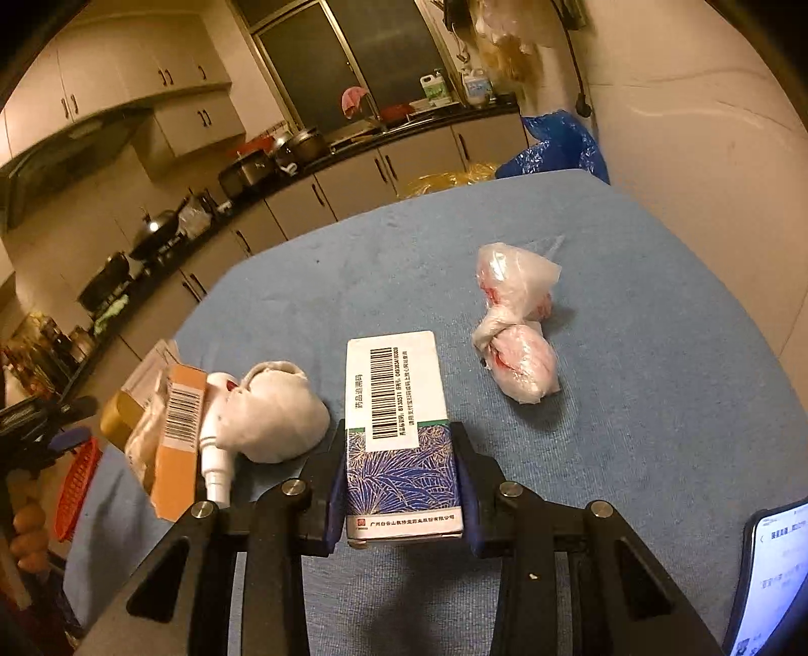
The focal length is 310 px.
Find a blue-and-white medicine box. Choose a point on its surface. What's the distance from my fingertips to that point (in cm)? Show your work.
Where the fingertips would meet: pixel (400, 433), depth ≈ 12.9 cm
Blue-and-white medicine box: pixel (399, 404), depth ≈ 10.2 cm
Forward = object depth - fingertip depth = 10.2 - 12.9 = -2.7 cm
Right of the fingertips ≈ -0.1 cm
Down from the fingertips ≈ -1.8 cm
Distance = √(forward² + right² + down²) = √((-2.7)² + (-0.1)² + (-1.8)²) = 3.2 cm
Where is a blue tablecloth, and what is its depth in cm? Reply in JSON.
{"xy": [632, 429], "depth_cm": 11.6}
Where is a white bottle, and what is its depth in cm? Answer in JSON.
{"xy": [217, 454], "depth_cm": 15.9}
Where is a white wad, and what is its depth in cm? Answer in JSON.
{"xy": [278, 414], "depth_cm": 16.0}
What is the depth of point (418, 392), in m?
0.10
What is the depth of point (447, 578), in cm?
10.4
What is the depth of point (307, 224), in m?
1.61
